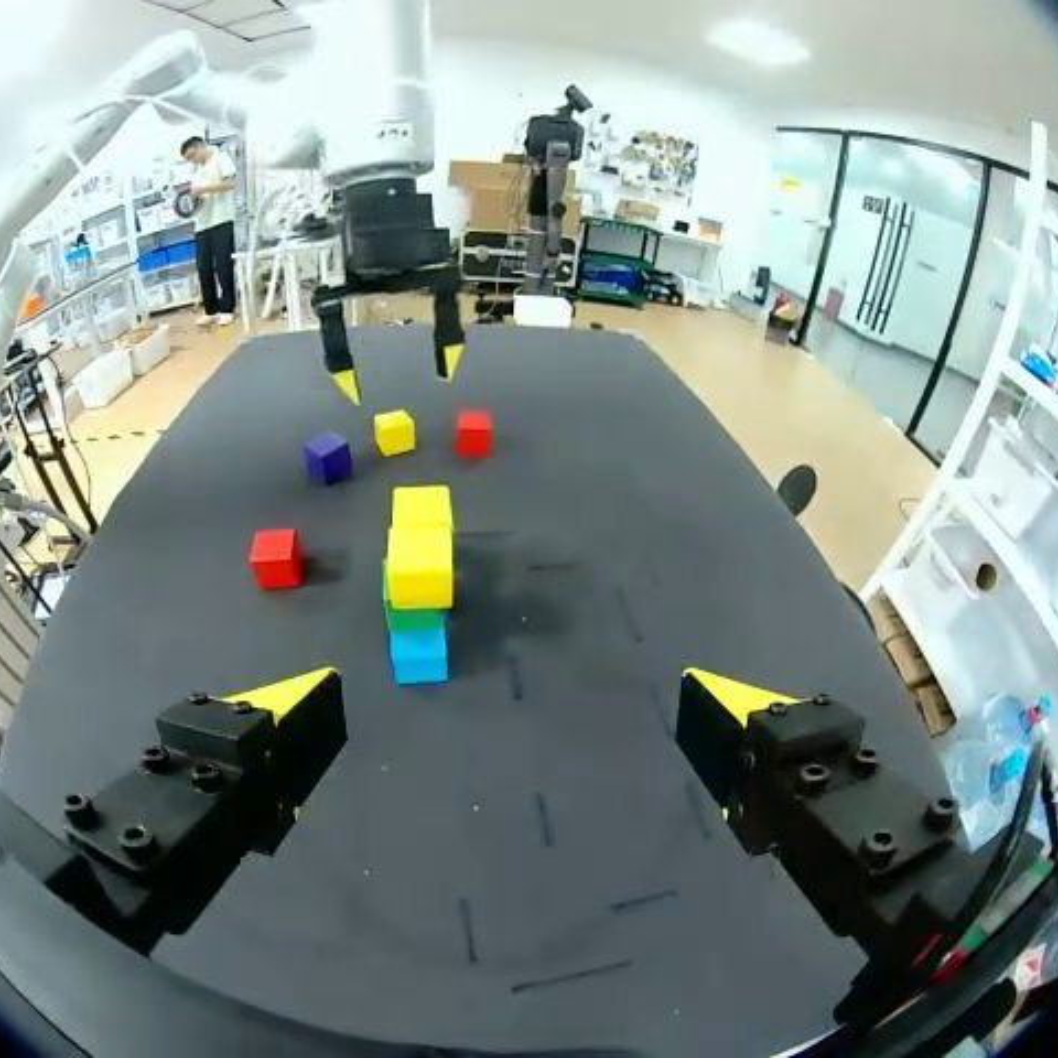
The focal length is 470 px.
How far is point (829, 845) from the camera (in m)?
0.042
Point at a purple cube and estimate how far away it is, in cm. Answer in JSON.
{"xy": [329, 452], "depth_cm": 36.6}
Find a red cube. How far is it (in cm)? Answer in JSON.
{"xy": [276, 556], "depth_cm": 27.4}
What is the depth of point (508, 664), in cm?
27.0
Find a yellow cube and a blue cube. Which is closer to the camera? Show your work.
Yellow cube: at (417, 549), depth ≈ 21.5 cm
Blue cube: at (417, 651), depth ≈ 23.9 cm
Compare the depths: 21.5 < 23.9
Closer to the camera: yellow cube
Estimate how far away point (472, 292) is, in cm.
336.2
